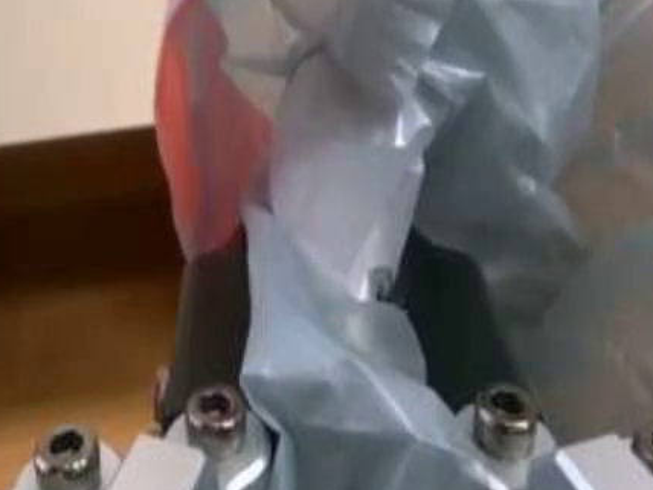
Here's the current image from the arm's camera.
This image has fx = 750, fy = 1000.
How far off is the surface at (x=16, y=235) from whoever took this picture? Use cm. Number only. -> 64.8
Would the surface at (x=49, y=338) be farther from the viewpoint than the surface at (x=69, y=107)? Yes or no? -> Yes
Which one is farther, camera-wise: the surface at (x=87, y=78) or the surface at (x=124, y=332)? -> surface at (x=124, y=332)
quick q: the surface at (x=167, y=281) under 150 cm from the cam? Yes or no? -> Yes
